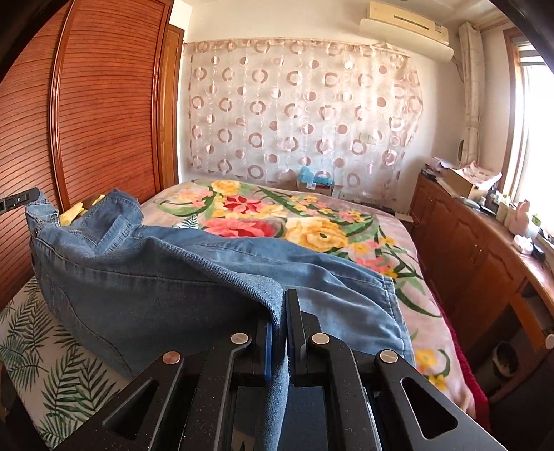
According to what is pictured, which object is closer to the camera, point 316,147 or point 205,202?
point 205,202

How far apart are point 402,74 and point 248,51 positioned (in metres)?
1.309

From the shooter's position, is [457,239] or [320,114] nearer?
[457,239]

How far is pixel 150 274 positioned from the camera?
140 millimetres

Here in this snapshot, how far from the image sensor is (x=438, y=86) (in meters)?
1.298

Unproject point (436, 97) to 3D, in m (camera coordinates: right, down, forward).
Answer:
(1.366, -1.145, 1.358)

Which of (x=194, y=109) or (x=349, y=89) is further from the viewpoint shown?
(x=194, y=109)

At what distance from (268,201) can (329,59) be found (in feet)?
4.417

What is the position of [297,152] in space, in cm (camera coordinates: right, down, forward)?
(17.8, -62.9, 187.4)

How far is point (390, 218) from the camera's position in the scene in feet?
3.970

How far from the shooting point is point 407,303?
604mm

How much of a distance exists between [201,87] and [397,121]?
5.740 feet

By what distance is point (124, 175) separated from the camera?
0.925 meters

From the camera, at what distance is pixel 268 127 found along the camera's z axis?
1.811m

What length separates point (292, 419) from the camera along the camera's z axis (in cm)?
12.1

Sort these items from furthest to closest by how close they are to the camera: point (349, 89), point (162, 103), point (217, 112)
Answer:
point (217, 112) > point (349, 89) > point (162, 103)

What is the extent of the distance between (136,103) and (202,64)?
1164 mm

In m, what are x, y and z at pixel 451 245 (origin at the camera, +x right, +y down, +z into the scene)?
(1.136, 0.103, 1.143)

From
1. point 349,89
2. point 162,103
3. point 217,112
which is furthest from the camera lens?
point 217,112

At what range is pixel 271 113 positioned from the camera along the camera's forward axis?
69.08 inches

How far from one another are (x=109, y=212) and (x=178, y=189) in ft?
2.711

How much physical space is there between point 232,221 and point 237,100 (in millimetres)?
1324

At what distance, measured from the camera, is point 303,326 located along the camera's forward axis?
0.267ft
